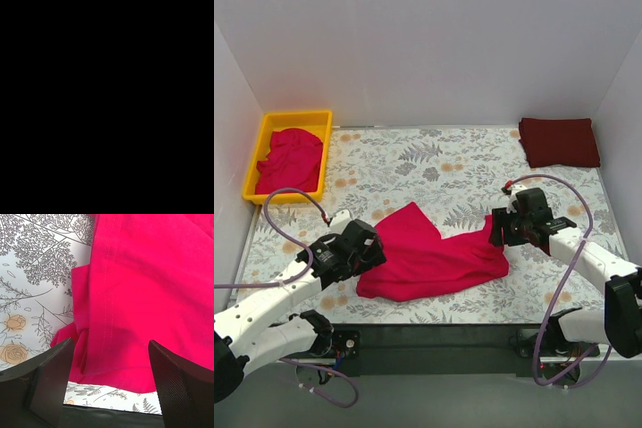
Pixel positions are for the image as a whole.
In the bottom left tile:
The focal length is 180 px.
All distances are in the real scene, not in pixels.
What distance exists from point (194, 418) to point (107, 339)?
4.25 inches

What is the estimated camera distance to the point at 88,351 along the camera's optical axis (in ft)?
0.524

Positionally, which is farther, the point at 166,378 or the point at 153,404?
the point at 153,404

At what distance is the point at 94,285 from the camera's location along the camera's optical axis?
0.164 meters

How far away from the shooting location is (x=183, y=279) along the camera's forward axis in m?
0.173

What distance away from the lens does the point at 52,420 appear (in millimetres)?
100

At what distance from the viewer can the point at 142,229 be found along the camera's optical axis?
6.52 inches

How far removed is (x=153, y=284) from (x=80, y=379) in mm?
119

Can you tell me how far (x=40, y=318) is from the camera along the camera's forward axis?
0.199 metres

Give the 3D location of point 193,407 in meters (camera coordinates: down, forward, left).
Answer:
(0.033, 0.065, -0.033)

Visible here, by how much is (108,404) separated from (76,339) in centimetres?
13.6

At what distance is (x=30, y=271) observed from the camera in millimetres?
181

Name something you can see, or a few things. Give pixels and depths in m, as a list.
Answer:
- cloth (163, 290): 0.179 m
- table (21, 319): 0.194 m

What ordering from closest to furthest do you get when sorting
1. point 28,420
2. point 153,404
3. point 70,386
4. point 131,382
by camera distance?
point 28,420
point 131,382
point 70,386
point 153,404

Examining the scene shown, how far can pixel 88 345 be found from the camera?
15.9cm

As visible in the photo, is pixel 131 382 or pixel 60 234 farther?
pixel 131 382

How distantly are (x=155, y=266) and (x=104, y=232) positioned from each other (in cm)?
5.8

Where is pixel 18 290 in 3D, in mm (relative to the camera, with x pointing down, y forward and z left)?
(-32, 184, 93)
